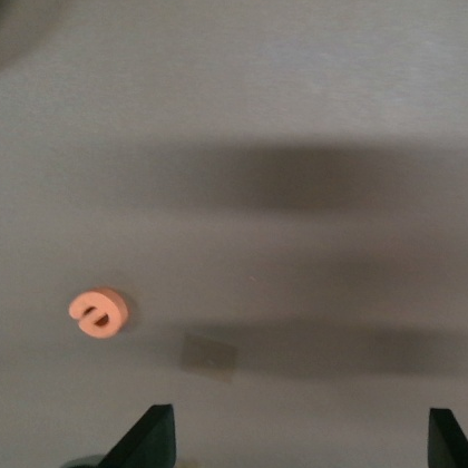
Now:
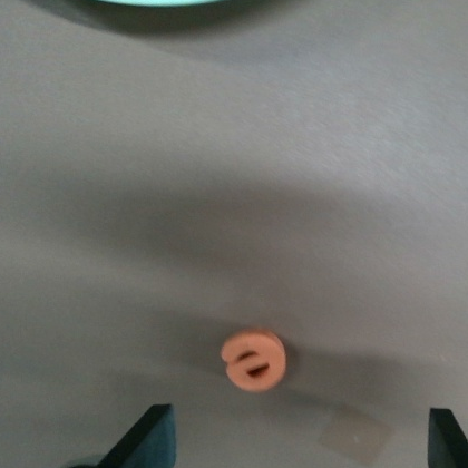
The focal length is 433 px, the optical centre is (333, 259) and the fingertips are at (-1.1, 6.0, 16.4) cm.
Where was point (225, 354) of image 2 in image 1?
[72, 311]
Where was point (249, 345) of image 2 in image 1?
[87, 303]
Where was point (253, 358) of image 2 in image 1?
[94, 312]
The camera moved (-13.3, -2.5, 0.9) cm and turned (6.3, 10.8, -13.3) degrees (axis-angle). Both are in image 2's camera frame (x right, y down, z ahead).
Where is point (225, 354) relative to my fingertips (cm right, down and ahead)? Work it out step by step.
Match in image 1: (72, 311)
Lens distortion: small
Corrected for the turn = (72, 311) rotated by (-6.3, -10.8, 13.3) degrees = (-71, 289)
Parallax in x = -71 − 225 = -296 px
Pixels from centre = -71 − 333 = -404 px
Depth = (focal length × move right − pixels from centre × move ahead) / parallax = (433 × (-13.3) − (-404) × 0.9) / (-296) = (-5758.9 − (-363.6)) / (-296) = -5395.3 / (-296) = 18.2 cm
Right of the camera = (x − centre x) × depth / focal length = (225 − 333) × 18.2 / 433 = -4.5 cm
Down from the camera = (y − centre y) × depth / focal length = (354 − 259) × 18.2 / 433 = 4.0 cm
From the fingertips = (right, down, depth) − fingertips = (-4.5, 4.0, 18.2) − (-1.1, 6.0, 16.4) = (-3.4, -2.0, 1.8) cm
Would closing now pinch that exact spot? no
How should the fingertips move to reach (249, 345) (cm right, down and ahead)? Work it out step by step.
Match in image 1: (87, 303)
Lens distortion: small
Corrected for the turn = (87, 303) rotated by (-6.3, -10.8, 13.3) degrees = (-49, 284)
Parallax in x = -49 − 249 = -298 px
Pixels from centre = -49 − 333 = -382 px
Depth = (focal length × move right − pixels from centre × move ahead) / parallax = (433 × (-13.3) − (-382) × 0.9) / (-298) = (-5758.9 − (-343.8)) / (-298) = -5415.1 / (-298) = 18.2 cm
Right of the camera = (x − centre x) × depth / focal length = (249 − 333) × 18.2 / 433 = -3.5 cm
Down from the camera = (y − centre y) × depth / focal length = (345 − 259) × 18.2 / 433 = 3.6 cm
From the fingertips = (right, down, depth) − fingertips = (-3.5, 3.6, 18.2) − (-1.1, 6.0, 16.4) = (-2.4, -2.4, 1.8) cm
Would closing now pinch that exact spot? no
